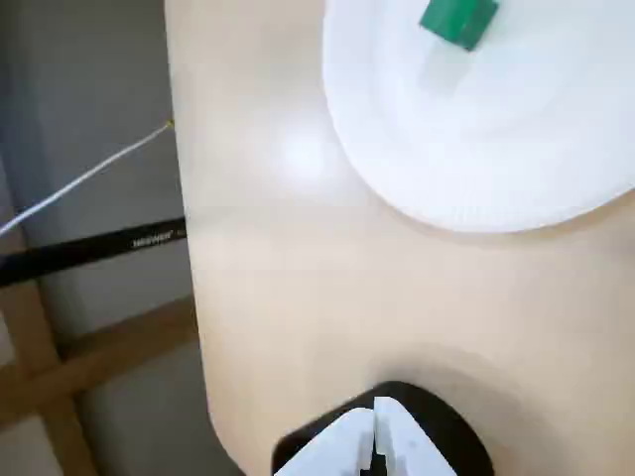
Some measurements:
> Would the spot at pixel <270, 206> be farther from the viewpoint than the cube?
yes
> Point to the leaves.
No leaves in view, so I can't say.
